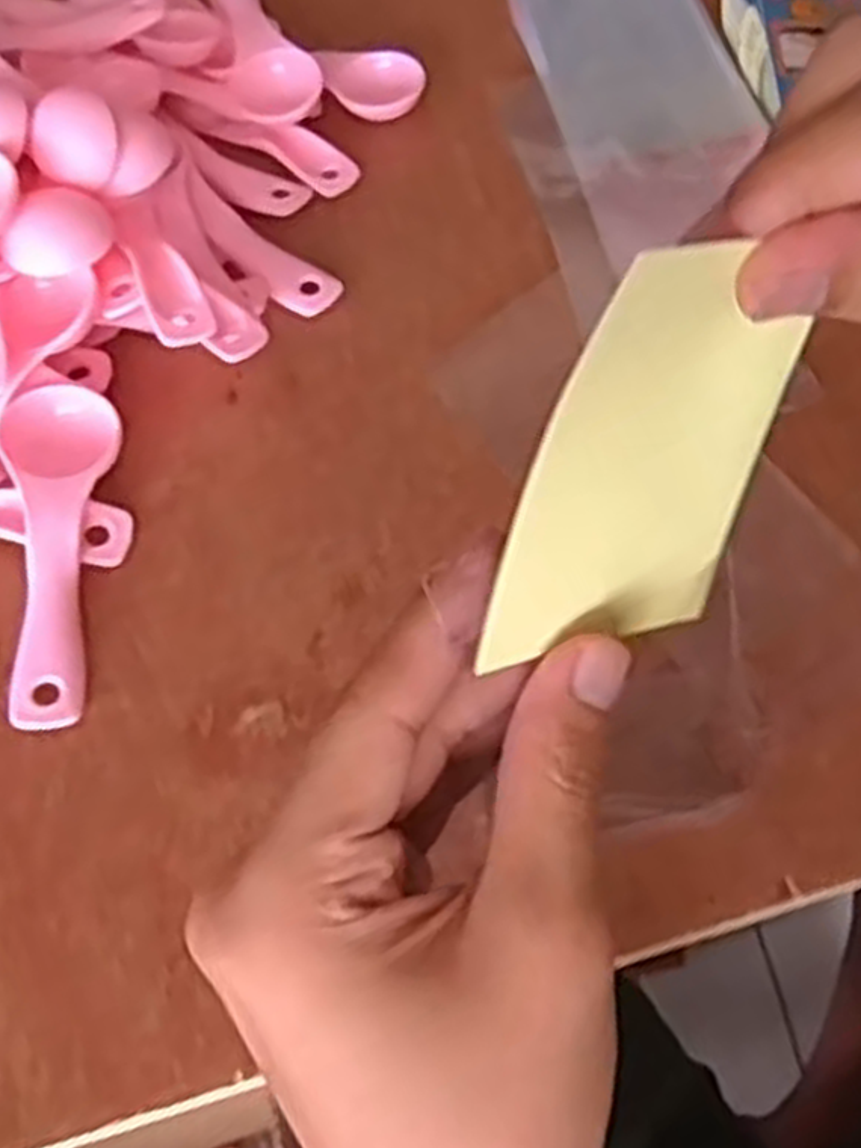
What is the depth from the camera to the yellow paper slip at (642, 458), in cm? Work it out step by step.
Edges: (702, 242), (543, 655)
Real size parallel to the image plane: about 8.5 cm
Size in pixels = sqrt((702 - 543)^2 + (655 - 242)^2) = 443 px
Focal length: about 1190 px
Distance from the camera = focal length * real size / size in pixels = 1190 * 8.5 / 443 = 22.8 cm
